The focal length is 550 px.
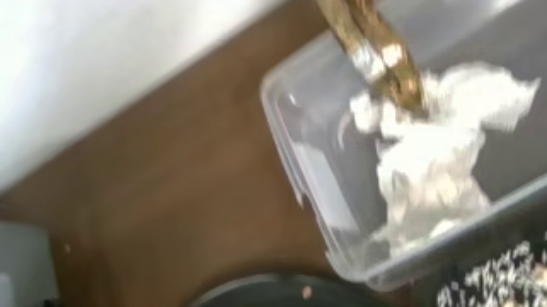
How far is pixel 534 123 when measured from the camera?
44.1 cm

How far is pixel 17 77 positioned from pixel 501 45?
475 millimetres

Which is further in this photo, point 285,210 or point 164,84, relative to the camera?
point 164,84

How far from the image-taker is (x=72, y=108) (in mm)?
658

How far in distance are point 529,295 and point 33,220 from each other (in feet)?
1.868

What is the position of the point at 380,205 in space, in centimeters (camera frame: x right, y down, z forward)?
(9.6, 4.6, 48.5)

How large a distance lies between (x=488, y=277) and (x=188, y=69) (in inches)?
15.66

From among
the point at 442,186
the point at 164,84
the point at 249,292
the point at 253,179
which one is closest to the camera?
the point at 442,186

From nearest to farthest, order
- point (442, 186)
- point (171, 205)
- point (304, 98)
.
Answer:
point (442, 186) → point (304, 98) → point (171, 205)

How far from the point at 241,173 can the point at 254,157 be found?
2.1cm

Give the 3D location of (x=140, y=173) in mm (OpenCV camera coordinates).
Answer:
(-148, 21, 646)

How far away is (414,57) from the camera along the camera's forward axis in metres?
0.505

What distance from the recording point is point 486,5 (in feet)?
1.570

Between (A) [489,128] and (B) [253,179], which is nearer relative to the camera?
(A) [489,128]

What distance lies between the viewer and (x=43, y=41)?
21.81 inches

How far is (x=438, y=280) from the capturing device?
453mm

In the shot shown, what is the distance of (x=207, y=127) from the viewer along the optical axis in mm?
616

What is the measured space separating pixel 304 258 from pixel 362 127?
0.134 m

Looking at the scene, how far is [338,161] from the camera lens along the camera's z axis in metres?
0.515

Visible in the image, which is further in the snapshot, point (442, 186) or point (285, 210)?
point (285, 210)

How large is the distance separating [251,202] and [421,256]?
0.612 feet

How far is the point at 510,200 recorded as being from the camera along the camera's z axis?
35.5 centimetres

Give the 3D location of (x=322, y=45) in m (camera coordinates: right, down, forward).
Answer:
(0.041, -0.088, 0.447)
